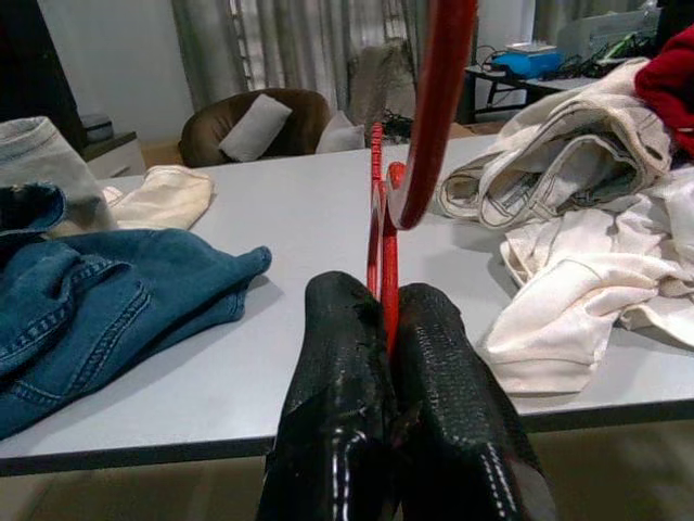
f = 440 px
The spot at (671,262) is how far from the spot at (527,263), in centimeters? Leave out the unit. 9.7
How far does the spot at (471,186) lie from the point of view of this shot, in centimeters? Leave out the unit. 53.7
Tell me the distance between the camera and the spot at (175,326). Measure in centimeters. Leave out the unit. 34.1
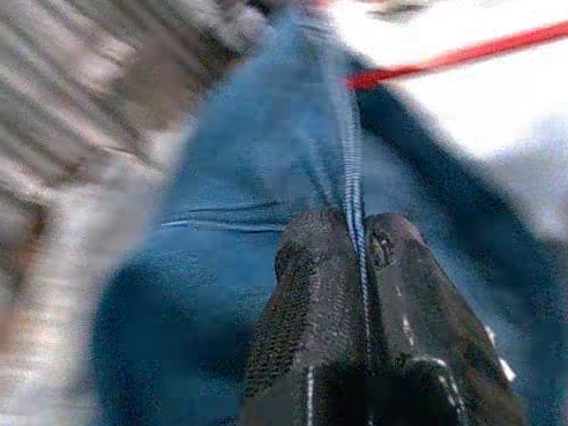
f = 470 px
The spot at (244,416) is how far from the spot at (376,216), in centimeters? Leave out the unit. 4.1
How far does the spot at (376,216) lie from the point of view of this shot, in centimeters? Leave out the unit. 8.5
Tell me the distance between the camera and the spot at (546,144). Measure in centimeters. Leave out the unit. 28.3
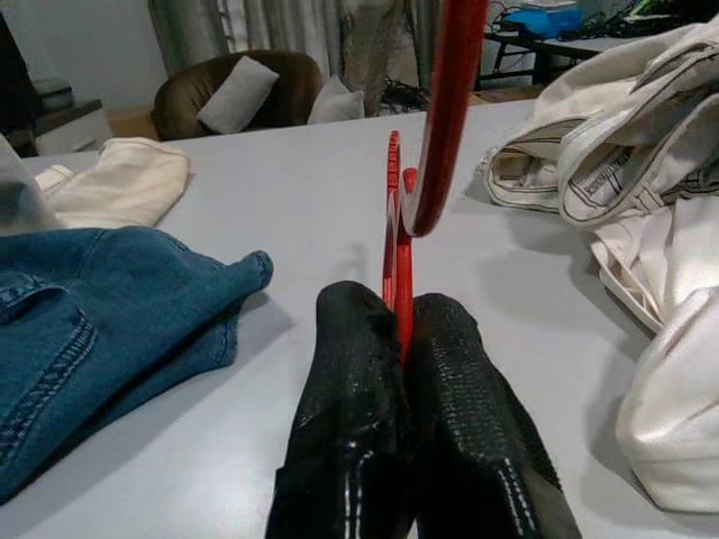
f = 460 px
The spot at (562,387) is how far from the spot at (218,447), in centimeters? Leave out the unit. 16.5
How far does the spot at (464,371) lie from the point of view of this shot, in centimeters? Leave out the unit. 6.6
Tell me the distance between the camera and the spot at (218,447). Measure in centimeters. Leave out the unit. 21.1
